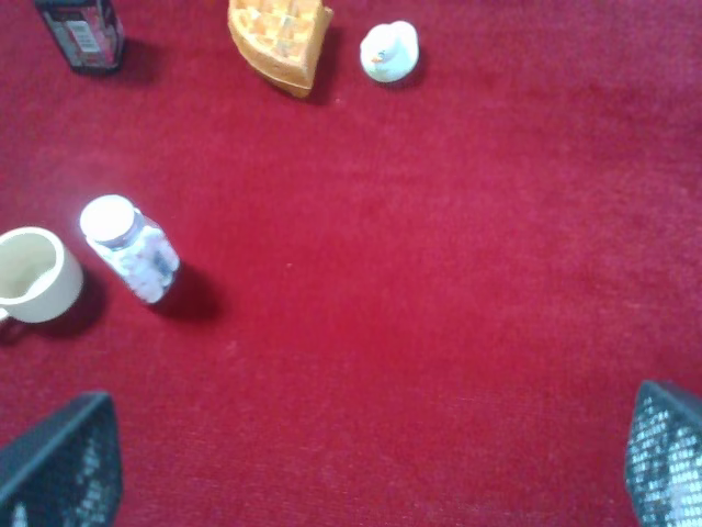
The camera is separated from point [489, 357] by 17 inches.
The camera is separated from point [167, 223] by 19 inches.
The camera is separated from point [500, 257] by 18 inches.
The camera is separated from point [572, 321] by 18 inches.
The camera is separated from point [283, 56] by 20 inches.
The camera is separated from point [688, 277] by 18 inches.
